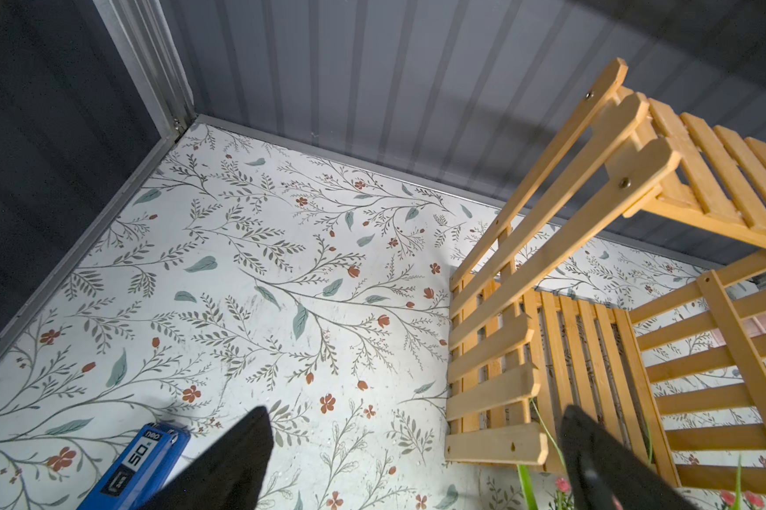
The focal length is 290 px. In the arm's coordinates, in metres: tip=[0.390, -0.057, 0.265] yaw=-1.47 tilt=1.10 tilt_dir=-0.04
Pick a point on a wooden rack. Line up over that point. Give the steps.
Wooden rack: at (746, 194)
Where the gripper would land: (346, 456)
Gap right in the image ≈ 0.190 m
Gap up in the image ≈ 0.110 m
Image right, in the arm's axes = (cos(yaw), sin(yaw)) = (cos(-1.47), sin(-1.47)) = (0.101, -0.995)
Image up, in the arm's axes = (-sin(yaw), cos(yaw)) = (0.995, 0.101)
Move = gap right × image right + gap up × image up = 0.190 × (0.101, -0.995) + 0.110 × (0.995, 0.101) = (0.129, -0.178) m
Target = tip + move = (0.390, -0.057) + (0.129, -0.178) = (0.519, -0.235) m
Length of the move = √(0.129² + (-0.178)²) = 0.220 m
Lined up before moving (within 0.02 m)? 0.220 ≥ 0.02, so no
